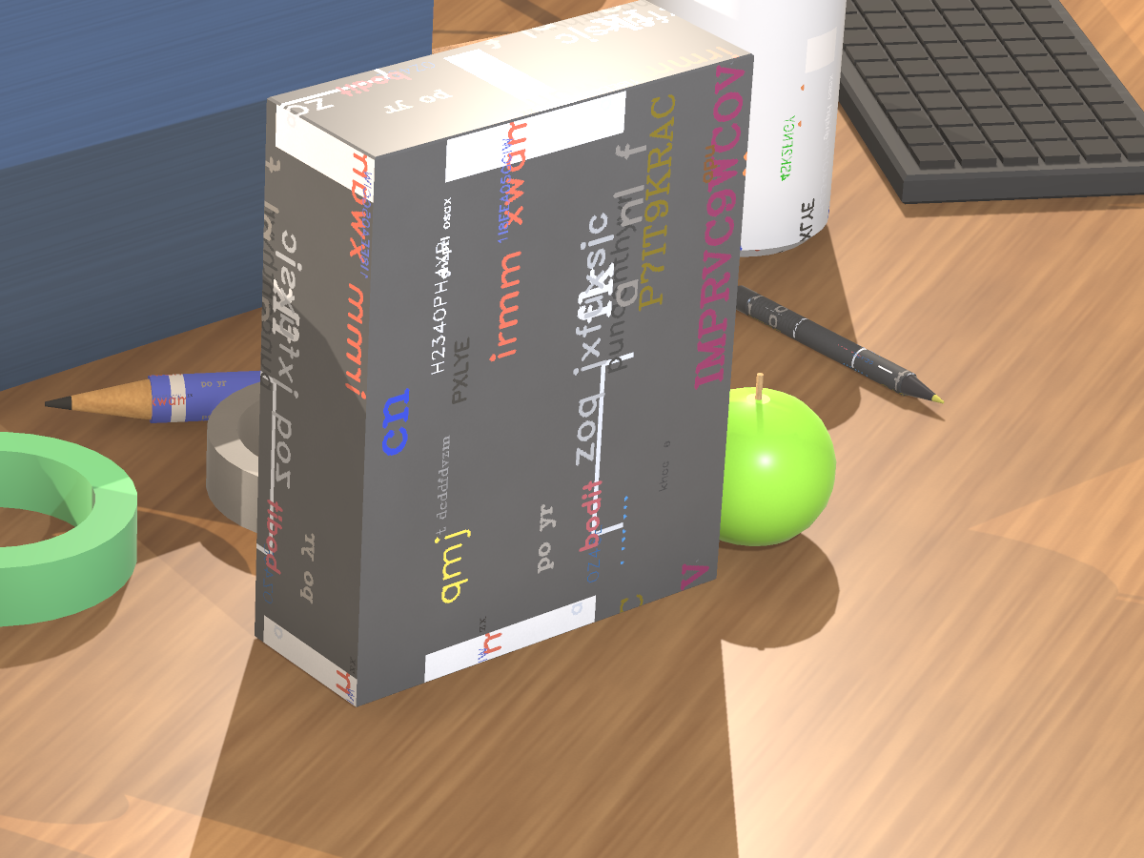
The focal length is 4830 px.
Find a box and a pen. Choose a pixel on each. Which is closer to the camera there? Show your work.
Box: pixel (496, 343), depth: about 167.5 cm
Pen: pixel (832, 345), depth: about 196.2 cm
Depths: 167.5 < 196.2
Closer: box
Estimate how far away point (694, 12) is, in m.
2.003
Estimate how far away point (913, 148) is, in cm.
212.3
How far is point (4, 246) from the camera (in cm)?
187.9
